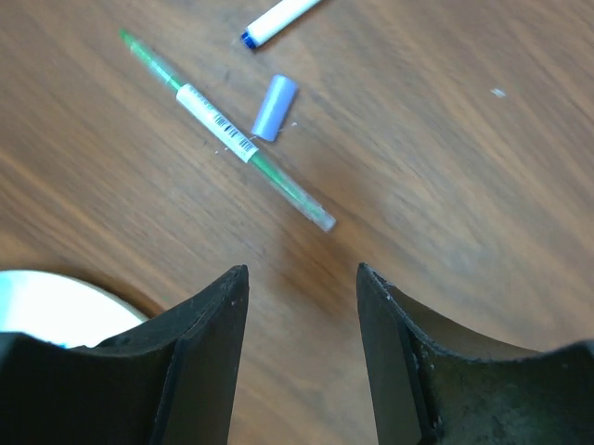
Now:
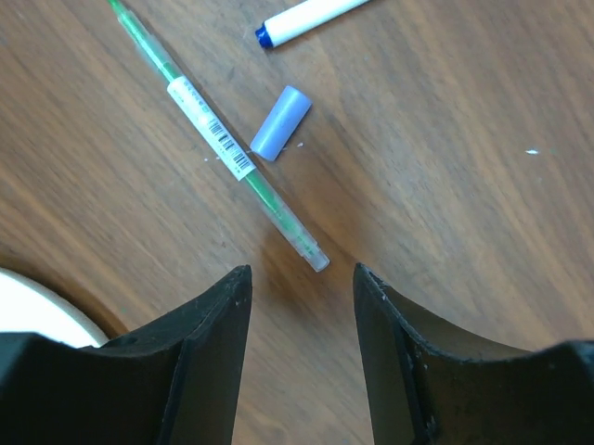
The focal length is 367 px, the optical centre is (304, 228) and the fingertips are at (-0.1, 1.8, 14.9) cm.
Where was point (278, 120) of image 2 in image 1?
[271, 104]
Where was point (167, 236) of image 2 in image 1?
[193, 224]
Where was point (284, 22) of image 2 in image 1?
[263, 24]
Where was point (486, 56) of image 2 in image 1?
[440, 19]
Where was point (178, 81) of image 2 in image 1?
[184, 88]
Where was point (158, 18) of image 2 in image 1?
[162, 41]
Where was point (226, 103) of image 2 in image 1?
[227, 101]
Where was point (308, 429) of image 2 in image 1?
[345, 386]
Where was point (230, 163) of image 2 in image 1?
[236, 148]
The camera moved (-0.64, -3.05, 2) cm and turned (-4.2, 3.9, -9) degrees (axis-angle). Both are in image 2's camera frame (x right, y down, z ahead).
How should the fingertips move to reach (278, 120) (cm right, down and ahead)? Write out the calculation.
In image 1: (271, 104)
Lens distortion: small
With the camera's turn undone = (271, 104) rotated by (4.2, -3.9, 9) degrees = (267, 67)
Disparity in y = 67 − 120 = -53 px
Pixels from centre = 67 − 228 = -161 px
Depth = (focal length × move down − pixels from centre × move ahead) ÷ disparity = (367 × (-3.05) − (-161) × 2) ÷ (-53) = (-1119.35 − (-322)) ÷ (-53) = -797.35 ÷ (-53) = 15.0 cm
Right of the camera = (x − centre x) × depth ÷ focal length = (278 − 304) × 15.0 ÷ 367 = -1.1 cm
Down from the camera = (y − centre y) × depth ÷ focal length = (120 − 228) × 15.0 ÷ 367 = -4.4 cm
Offset = (right, down, depth) − fingertips = (-1.1, -4.4, 15.0) − (-0.1, 1.8, 14.9) = (-1.0, -6.2, 0.1) cm
Is that point where the fingertips would close? no
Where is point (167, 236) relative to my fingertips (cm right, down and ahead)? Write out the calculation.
In image 1: (193, 224)
Lens distortion: small
With the camera's turn undone = (193, 224) rotated by (4.2, -3.9, 9) degrees = (169, 177)
Disparity in y = 177 − 236 = -59 px
Pixels from centre = 177 − 228 = -51 px
Depth = (focal length × move down − pixels from centre × move ahead) ÷ disparity = (367 × (-3.05) − (-51) × 2) ÷ (-59) = (-1119.35 − (-102)) ÷ (-59) = -1017.35 ÷ (-59) = 17.2 cm
Right of the camera = (x − centre x) × depth ÷ focal length = (167 − 304) × 17.2 ÷ 367 = -6.4 cm
Down from the camera = (y − centre y) × depth ÷ focal length = (236 − 228) × 17.2 ÷ 367 = 0.4 cm
Offset = (right, down, depth) − fingertips = (-6.4, 0.4, 17.2) − (-0.1, 1.8, 14.9) = (-6.3, -1.4, 2.3) cm
Is that point where the fingertips would close? no
